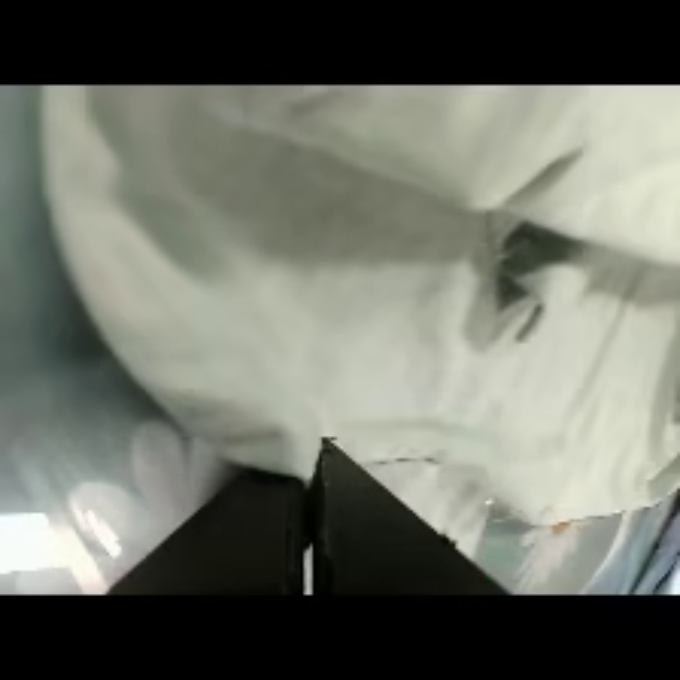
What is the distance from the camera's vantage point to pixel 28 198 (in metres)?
0.13

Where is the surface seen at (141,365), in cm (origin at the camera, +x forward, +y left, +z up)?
(16.3, 3.9, -0.3)

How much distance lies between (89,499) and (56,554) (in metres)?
0.01

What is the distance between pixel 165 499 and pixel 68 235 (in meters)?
0.08

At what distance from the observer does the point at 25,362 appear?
0.15 meters

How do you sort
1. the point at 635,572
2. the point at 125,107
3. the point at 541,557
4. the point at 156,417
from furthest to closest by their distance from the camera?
the point at 635,572
the point at 541,557
the point at 156,417
the point at 125,107

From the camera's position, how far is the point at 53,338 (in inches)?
5.82

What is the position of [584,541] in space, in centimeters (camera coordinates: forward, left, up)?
(50.4, -18.5, -13.2)

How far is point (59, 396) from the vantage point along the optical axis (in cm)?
15.5

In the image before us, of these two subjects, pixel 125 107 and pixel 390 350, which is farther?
pixel 390 350

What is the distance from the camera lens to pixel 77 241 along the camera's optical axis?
138 mm

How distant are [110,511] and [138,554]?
0.02m

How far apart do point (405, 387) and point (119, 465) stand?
106 millimetres

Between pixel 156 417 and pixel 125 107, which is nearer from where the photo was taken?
pixel 125 107

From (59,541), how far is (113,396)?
0.124ft

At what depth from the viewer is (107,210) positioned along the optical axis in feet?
0.45

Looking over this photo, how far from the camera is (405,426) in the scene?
0.840 feet

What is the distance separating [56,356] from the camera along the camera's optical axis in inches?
5.91

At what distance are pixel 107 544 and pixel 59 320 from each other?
0.212 feet

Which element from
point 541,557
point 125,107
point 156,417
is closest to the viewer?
point 125,107

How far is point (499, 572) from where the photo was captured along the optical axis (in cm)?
40.4

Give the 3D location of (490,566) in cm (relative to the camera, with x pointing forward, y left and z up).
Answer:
(39.0, -9.3, -11.5)

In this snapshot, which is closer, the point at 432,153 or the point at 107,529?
the point at 432,153
